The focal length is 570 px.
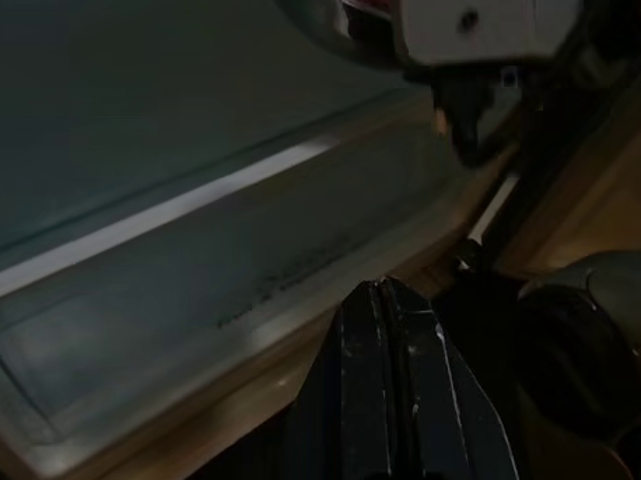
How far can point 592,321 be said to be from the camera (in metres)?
0.31

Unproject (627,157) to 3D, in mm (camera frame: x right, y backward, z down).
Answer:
(217, -391, -58)

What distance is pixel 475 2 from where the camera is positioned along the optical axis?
160 mm

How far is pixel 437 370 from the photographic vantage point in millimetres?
76

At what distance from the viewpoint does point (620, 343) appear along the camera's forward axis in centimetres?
30.5

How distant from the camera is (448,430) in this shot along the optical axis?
68mm

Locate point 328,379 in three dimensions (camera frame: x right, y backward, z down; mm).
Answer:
(1, -76, 19)

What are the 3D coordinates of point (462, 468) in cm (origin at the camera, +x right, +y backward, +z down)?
(1.6, -6.5, 2.6)

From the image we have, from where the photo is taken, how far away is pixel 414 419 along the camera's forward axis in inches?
2.75

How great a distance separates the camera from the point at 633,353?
0.989ft

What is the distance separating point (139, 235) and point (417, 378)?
24.2 centimetres

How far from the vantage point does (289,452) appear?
7.0 cm

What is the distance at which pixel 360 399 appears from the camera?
0.238 feet

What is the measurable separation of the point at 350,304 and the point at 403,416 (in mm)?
23
